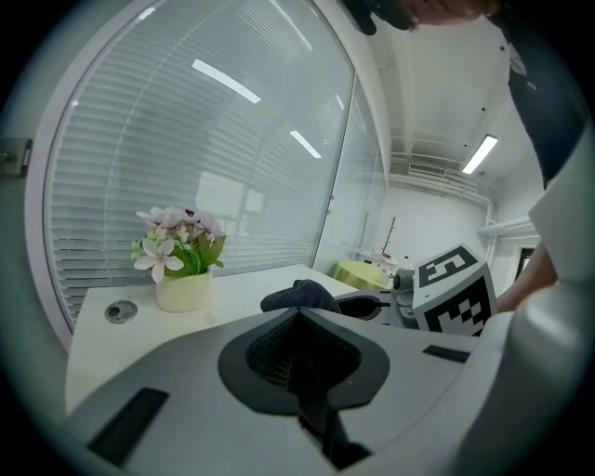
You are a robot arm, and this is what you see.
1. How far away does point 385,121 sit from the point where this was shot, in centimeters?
151.4 centimeters
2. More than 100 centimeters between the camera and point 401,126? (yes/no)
Yes
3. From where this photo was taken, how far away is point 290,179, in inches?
21.1 inches
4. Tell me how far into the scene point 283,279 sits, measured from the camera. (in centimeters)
49.4 centimeters
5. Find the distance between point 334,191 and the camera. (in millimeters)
813 millimeters
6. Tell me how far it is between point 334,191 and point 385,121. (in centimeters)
196.8 centimeters
